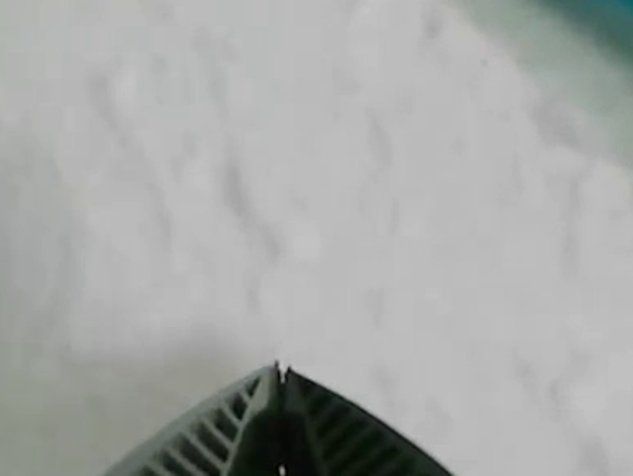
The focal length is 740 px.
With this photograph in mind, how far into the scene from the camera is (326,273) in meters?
0.154

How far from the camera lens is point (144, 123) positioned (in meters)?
0.173

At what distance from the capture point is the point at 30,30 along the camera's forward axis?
0.614ft

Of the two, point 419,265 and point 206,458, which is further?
point 419,265

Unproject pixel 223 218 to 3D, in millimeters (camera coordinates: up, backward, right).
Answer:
(4, -162, -20)

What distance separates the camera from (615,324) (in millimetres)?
141

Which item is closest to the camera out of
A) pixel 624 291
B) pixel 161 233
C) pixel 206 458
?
pixel 206 458

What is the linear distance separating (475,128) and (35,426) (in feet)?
0.366

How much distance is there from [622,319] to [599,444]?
0.024 metres

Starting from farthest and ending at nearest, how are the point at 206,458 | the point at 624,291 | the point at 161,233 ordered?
the point at 161,233
the point at 624,291
the point at 206,458

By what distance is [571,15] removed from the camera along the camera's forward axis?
16.3 centimetres

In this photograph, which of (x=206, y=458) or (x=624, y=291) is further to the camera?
(x=624, y=291)

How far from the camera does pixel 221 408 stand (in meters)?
0.118

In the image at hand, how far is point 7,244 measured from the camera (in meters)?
0.169

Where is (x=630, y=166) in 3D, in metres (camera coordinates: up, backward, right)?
(0.015, -0.150, 0.064)

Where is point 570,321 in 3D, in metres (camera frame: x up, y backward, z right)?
(-0.016, -0.143, 0.049)

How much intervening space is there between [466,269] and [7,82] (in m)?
0.120

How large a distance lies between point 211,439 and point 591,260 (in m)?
0.082

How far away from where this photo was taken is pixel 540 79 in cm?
16.0

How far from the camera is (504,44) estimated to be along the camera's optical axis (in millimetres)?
164
